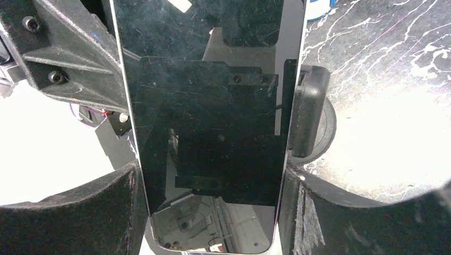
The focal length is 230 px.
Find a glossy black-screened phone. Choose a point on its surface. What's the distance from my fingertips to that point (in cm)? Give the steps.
Where the fingertips would meet: pixel (213, 157), depth ≈ 14.9 cm
Glossy black-screened phone: pixel (209, 50), depth ≈ 8.5 cm
Forward = object depth − fingertip depth = 8.5 − 14.9 = -6.4 cm
Right of the fingertips ≈ 0.2 cm
Down from the fingertips ≈ -4.7 cm
Distance = √(forward² + right² + down²) = √((-6.4)² + 0.2² + (-4.7)²) = 7.9 cm
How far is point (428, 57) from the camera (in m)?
0.27
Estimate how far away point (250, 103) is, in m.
0.09
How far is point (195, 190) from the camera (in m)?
0.11
